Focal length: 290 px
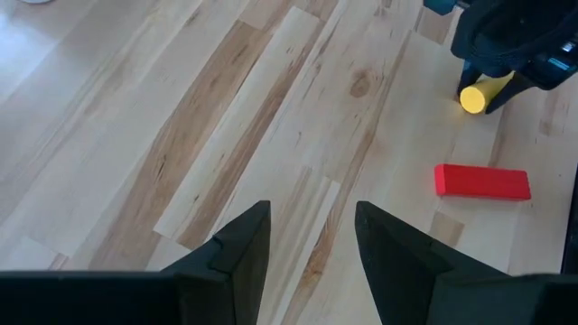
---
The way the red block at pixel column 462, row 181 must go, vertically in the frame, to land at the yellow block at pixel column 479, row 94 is up.
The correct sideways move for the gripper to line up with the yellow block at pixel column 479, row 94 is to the right.
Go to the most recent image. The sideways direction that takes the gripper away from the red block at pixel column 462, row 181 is left.
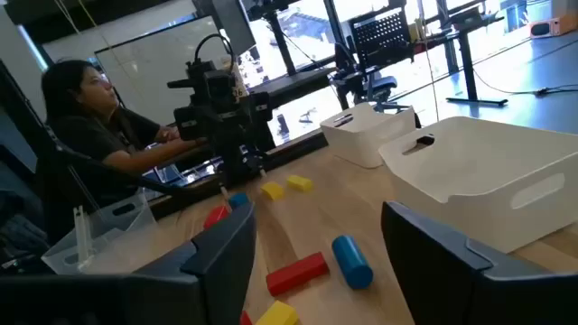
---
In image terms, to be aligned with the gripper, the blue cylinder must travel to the left.
